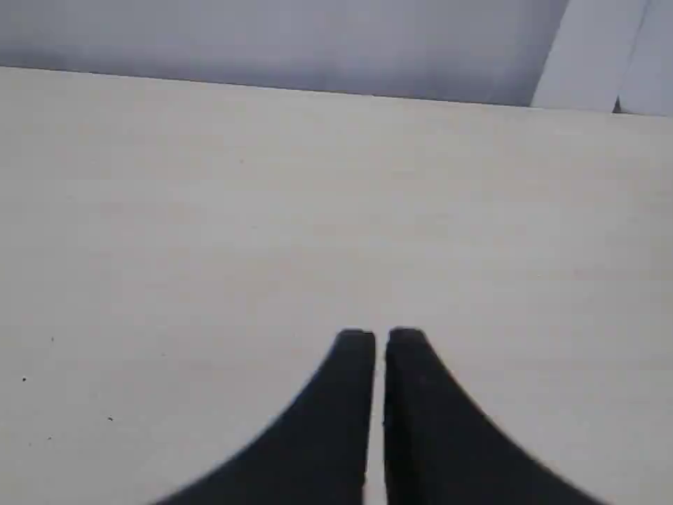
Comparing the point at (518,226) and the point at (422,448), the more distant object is the point at (518,226).
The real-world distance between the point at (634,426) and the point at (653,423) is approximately 1.2 cm.
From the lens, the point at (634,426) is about 33.9 cm away.
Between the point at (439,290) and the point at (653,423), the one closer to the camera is the point at (653,423).
